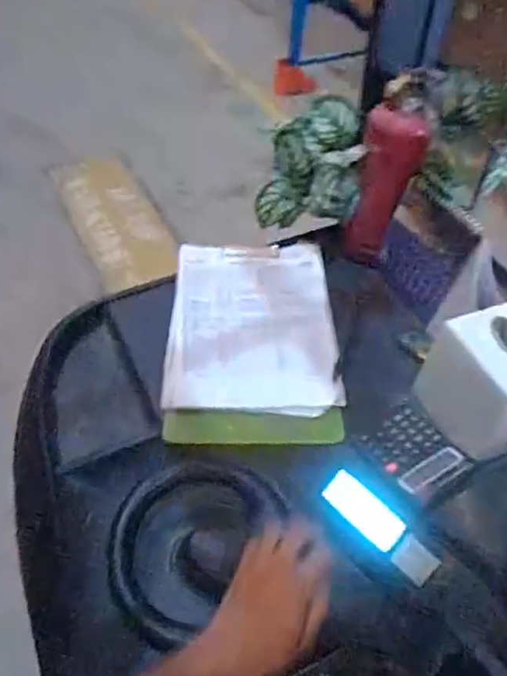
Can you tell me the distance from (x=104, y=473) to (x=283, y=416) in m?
0.230

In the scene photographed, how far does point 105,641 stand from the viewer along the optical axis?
0.585 metres

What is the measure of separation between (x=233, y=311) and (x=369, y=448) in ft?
0.897

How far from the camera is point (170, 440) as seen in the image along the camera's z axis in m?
0.690

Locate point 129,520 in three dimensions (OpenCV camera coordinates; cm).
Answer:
(-13.9, 20.3, 63.0)

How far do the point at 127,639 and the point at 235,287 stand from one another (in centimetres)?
48.1

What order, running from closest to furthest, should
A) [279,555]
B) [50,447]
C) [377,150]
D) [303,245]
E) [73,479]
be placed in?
[279,555]
[73,479]
[50,447]
[377,150]
[303,245]

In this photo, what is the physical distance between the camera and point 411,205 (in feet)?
2.690

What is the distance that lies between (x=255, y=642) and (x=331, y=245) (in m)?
0.603

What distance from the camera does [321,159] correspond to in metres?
0.845

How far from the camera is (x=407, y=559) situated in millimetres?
629

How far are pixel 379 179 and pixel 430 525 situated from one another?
0.489 metres

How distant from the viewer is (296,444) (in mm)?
709

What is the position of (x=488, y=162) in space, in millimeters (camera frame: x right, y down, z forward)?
(308, -230, 751)

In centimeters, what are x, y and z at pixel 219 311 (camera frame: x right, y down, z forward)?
(-4.9, -3.8, 81.7)

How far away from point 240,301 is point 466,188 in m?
0.348

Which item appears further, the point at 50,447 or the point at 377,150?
the point at 377,150

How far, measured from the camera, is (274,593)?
536mm

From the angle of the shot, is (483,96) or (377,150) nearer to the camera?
(483,96)

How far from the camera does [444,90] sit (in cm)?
74.0

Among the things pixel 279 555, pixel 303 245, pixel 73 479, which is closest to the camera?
pixel 279 555

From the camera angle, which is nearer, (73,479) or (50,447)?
(73,479)

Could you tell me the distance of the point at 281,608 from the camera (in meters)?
0.529
